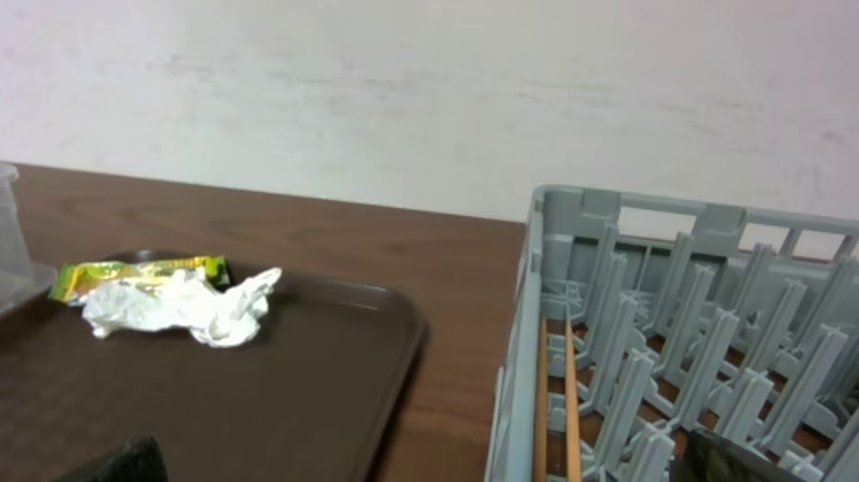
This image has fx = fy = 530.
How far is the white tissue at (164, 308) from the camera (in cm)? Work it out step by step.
Physical span ≈ 13.1 cm
Opposite edges: (84, 310), (268, 306)
Span in the image = √((268 - 84)² + (310 - 306)²) = 184 px
Depth = focal length × physical span / span in the image = 530 × 13.1 / 184 = 37.7 cm
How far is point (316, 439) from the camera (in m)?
0.315
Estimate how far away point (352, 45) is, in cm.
54.5
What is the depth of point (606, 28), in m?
0.498
